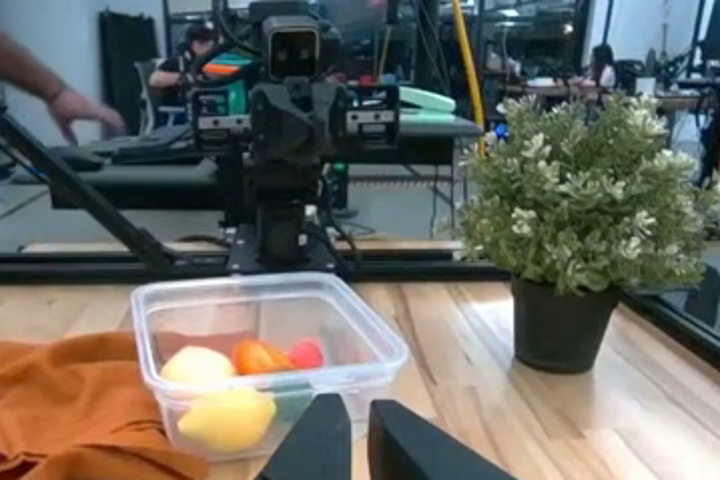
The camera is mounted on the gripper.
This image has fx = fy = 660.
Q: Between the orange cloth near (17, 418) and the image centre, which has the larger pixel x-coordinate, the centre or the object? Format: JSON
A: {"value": "the centre"}
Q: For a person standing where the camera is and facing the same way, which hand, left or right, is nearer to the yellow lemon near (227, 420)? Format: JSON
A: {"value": "left"}
